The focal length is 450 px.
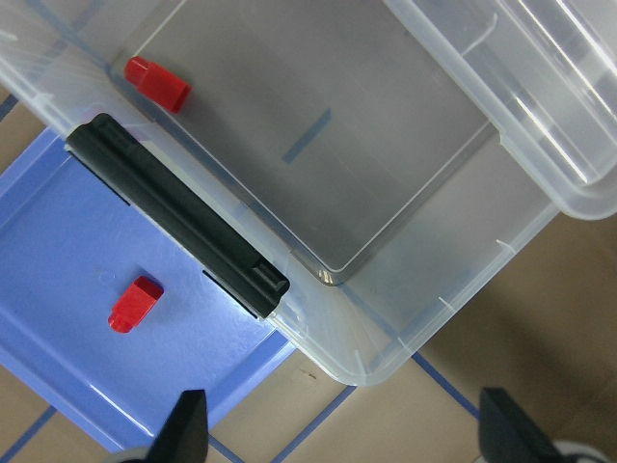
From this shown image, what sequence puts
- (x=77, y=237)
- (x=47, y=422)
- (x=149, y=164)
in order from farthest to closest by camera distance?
(x=47, y=422) > (x=77, y=237) > (x=149, y=164)

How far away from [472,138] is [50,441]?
585 mm

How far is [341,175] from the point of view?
1.581 ft

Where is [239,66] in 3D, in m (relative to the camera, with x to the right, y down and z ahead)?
(-0.074, -0.168, 0.453)

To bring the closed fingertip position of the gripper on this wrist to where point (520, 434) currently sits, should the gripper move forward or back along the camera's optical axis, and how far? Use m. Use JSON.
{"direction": "back", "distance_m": 0.043}

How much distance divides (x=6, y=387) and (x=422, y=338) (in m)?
0.46

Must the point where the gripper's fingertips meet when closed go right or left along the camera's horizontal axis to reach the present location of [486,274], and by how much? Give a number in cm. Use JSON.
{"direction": "right", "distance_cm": 11.7}

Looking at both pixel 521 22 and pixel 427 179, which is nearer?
pixel 521 22

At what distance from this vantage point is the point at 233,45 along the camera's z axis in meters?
0.45

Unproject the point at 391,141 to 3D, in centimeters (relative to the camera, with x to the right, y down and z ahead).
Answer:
(8.5, -9.7, 48.0)

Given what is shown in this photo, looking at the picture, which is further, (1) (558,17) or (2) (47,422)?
(2) (47,422)

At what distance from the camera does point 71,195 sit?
461 millimetres

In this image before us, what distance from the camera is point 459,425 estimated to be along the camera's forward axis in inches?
21.60

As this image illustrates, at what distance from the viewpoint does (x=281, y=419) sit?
527 millimetres

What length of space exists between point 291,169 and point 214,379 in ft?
0.84

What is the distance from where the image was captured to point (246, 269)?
1.041 ft

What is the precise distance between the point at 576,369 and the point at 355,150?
0.39 meters

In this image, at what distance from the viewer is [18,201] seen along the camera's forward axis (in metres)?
0.45

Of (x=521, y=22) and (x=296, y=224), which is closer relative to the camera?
(x=521, y=22)

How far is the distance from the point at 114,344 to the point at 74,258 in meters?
0.10

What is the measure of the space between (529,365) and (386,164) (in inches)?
11.96

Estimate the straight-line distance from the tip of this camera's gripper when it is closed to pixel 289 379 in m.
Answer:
0.38

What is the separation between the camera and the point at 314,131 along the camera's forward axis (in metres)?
0.47

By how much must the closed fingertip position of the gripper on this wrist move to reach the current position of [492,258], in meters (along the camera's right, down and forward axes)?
(0.122, -0.038, 0.173)

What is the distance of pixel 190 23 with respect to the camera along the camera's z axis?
1.451 feet

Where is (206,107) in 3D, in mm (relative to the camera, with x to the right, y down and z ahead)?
(-108, -127, 457)

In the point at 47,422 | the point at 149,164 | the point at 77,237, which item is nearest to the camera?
the point at 149,164
